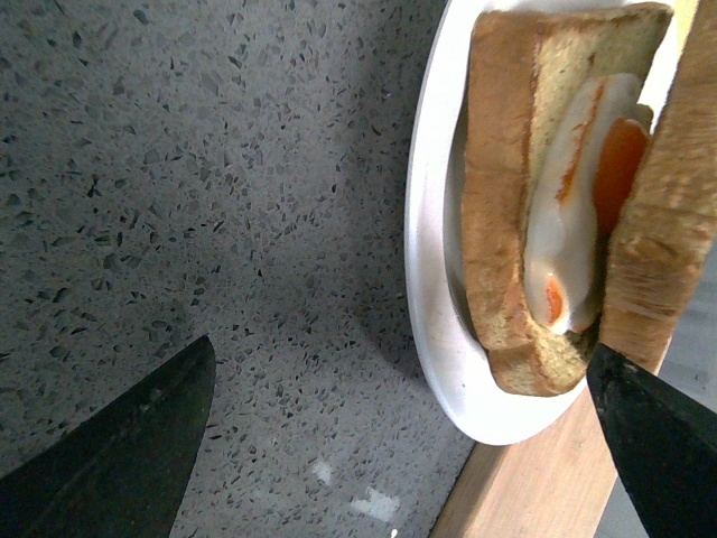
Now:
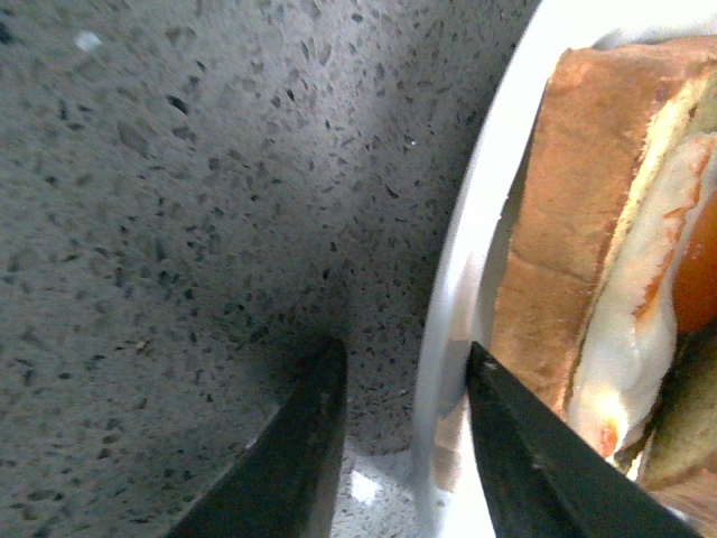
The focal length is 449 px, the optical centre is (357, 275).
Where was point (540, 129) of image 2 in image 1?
[472, 67]
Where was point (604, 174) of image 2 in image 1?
[515, 90]
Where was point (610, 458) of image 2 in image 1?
[565, 324]
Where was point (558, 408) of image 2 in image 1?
[515, 281]
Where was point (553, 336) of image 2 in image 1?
[503, 222]
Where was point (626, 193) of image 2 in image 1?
[531, 101]
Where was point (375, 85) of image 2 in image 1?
[358, 52]
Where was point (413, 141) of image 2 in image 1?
[388, 93]
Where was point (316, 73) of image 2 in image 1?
[318, 42]
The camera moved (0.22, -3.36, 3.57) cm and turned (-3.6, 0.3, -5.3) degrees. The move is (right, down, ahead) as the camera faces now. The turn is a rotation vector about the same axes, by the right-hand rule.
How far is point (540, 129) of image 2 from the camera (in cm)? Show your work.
Match in image 1: (472, 67)
Lens distortion: small
Corrected for the turn = (472, 67) rotated by (3.6, -0.3, 5.3) degrees = (494, 44)
Parallax in y = 44 − 129 = -85 px
Pixels from centre = 44 − 275 = -231 px
Depth = (focal length × move down − pixels from centre × move ahead) / parallax = (449 × (-3.36) − (-231) × 3.57) / (-85) = (-1508.64 − (-824.67)) / (-85) = -683.97 / (-85) = 8.0 cm
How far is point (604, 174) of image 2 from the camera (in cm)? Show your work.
Match in image 1: (515, 90)
Lens distortion: small
Corrected for the turn = (515, 90) rotated by (3.6, -0.3, 5.3) degrees = (535, 72)
Parallax in y = 72 − 174 = -102 px
Pixels from centre = 72 − 275 = -203 px
Depth = (focal length × move down − pixels from centre × move ahead) / parallax = (449 × (-3.36) − (-203) × 3.57) / (-102) = (-1508.64 − (-724.71)) / (-102) = -783.93 / (-102) = 7.7 cm
